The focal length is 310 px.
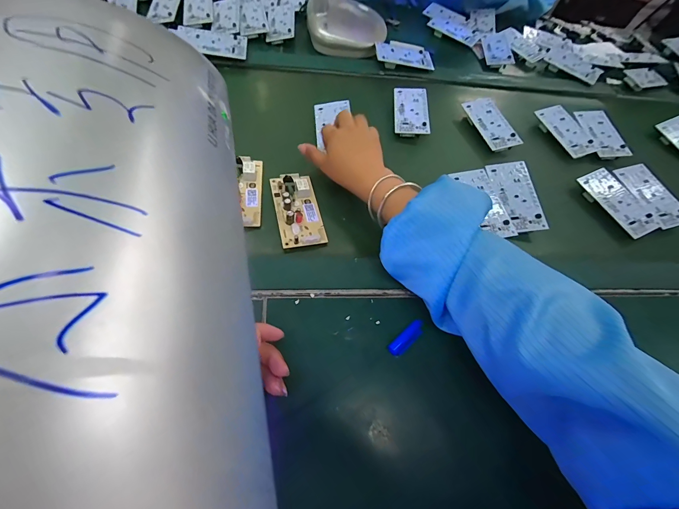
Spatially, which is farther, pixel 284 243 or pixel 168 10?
pixel 168 10

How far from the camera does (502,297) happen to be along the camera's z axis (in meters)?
0.261

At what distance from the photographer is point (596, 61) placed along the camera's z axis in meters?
0.671

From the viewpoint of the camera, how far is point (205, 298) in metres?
0.109

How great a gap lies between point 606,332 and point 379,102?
449mm

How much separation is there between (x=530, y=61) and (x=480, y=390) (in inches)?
27.41

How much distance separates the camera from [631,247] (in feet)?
1.446

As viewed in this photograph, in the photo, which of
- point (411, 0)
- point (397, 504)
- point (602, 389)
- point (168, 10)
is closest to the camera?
point (602, 389)

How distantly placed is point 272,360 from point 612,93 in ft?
2.823

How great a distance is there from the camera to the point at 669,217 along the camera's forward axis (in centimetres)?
45.9

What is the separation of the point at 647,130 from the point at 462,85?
13.76 inches

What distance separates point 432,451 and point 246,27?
759 mm

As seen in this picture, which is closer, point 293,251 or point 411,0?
point 293,251

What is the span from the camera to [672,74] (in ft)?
2.260

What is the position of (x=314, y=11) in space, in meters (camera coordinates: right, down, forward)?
(-0.047, -0.459, 0.582)

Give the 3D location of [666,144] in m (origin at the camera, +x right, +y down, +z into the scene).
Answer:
(0.606, -0.203, 0.572)

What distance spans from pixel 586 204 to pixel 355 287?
391mm

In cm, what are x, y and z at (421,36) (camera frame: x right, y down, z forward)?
(17.8, -47.8, 67.4)

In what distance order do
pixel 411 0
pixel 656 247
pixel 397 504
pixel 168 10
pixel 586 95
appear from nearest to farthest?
pixel 397 504, pixel 656 247, pixel 168 10, pixel 586 95, pixel 411 0

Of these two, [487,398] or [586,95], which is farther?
[586,95]

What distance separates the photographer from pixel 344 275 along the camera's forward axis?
1.182 ft

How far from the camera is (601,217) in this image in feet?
1.501

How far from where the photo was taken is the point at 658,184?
0.477m
